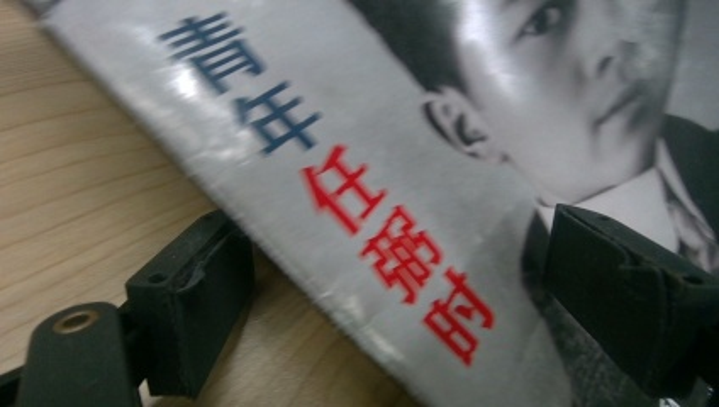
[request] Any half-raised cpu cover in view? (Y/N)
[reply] N
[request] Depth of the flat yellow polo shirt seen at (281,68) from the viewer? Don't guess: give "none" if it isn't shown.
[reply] none
